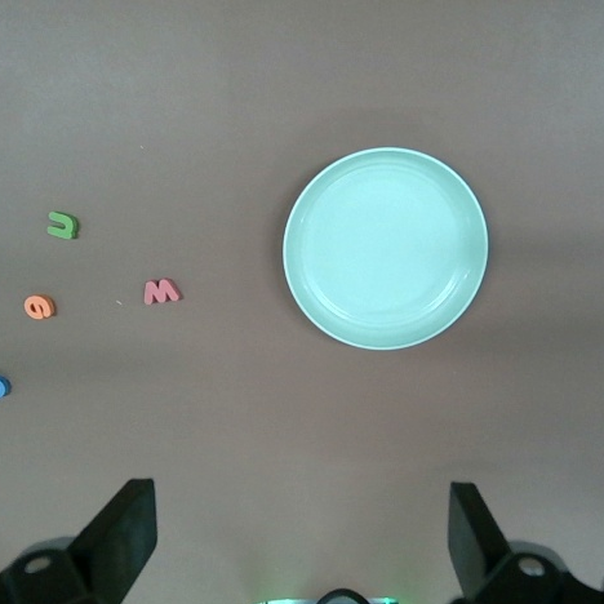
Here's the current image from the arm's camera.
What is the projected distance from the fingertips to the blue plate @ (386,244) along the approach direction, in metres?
0.348 m.
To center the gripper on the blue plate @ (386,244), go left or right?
Right.
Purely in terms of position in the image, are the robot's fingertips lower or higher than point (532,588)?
Higher.
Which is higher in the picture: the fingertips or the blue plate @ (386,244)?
The blue plate @ (386,244).
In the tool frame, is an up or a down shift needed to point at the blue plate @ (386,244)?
Up.
